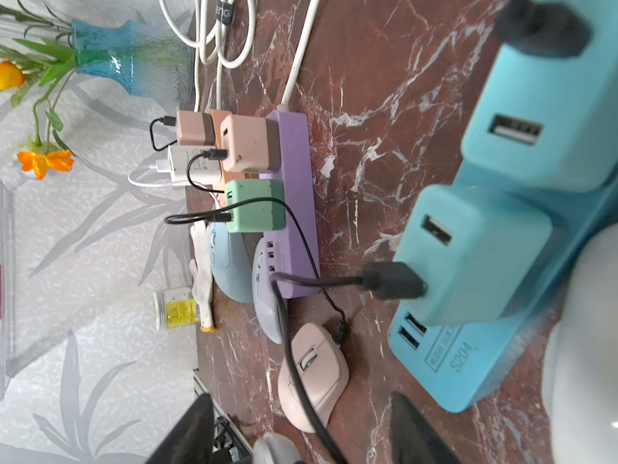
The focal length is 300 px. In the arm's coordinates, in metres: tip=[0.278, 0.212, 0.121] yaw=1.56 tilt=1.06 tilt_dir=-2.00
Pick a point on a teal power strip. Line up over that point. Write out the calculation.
Teal power strip: pixel (461, 359)
Where the gripper would land: (459, 343)
Error right in the image ~ 0.001 m
Error up in the image ~ -0.007 m
Image right, in the arm's axes = (cos(yaw), sin(yaw)) = (cos(1.56), sin(1.56)) = (0.011, 1.000)
Image up, in the arm's axes = (-sin(yaw), cos(yaw)) = (-1.000, 0.011)
Move = error right * image right + error up * image up = 0.001 * (0.011, 1.000) + (-0.007) * (-1.000, 0.011) = (0.007, 0.001) m
New position = tip + move = (0.278, 0.212) + (0.007, 0.001) = (0.285, 0.213) m
Distance to move = sqrt(0.007**2 + 0.001**2) = 0.007 m
Lined up to begin with (within 0.02 m)? 0.007 < 0.02, so yes
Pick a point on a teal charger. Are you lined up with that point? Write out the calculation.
Teal charger: pixel (473, 248)
Where the gripper would land: (459, 343)
Error right in the image ~ 0.026 m
Error up in the image ~ 0.046 m
Image right, in the arm's axes = (cos(yaw), sin(yaw)) = (cos(1.56), sin(1.56)) = (0.011, 1.000)
Image up, in the arm's axes = (-sin(yaw), cos(yaw)) = (-1.000, 0.011)
Move = error right * image right + error up * image up = 0.026 * (0.011, 1.000) + 0.046 * (-1.000, 0.011) = (-0.046, 0.027) m
New position = tip + move = (0.278, 0.212) + (-0.046, 0.027) = (0.232, 0.239) m
Distance to move = sqrt((-0.046)**2 + 0.027**2) = 0.053 m
Lined up (within 0.02 m)? 0.053 >= 0.02, so no
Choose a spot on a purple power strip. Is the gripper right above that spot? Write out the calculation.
Purple power strip: pixel (289, 259)
Where the gripper would land: (459, 343)
Error right in the image ~ -0.153 m
Error up in the image ~ 0.011 m
Image right, in the arm's axes = (cos(yaw), sin(yaw)) = (cos(1.56), sin(1.56)) = (0.011, 1.000)
Image up, in the arm's axes = (-sin(yaw), cos(yaw)) = (-1.000, 0.011)
Move = error right * image right + error up * image up = -0.153 * (0.011, 1.000) + 0.011 * (-1.000, 0.011) = (-0.013, -0.153) m
New position = tip + move = (0.278, 0.212) + (-0.013, -0.153) = (0.265, 0.059) m
Distance to move = sqrt((-0.013)**2 + (-0.153)**2) = 0.154 m
Lined up (within 0.02 m)? 0.154 >= 0.02, so no
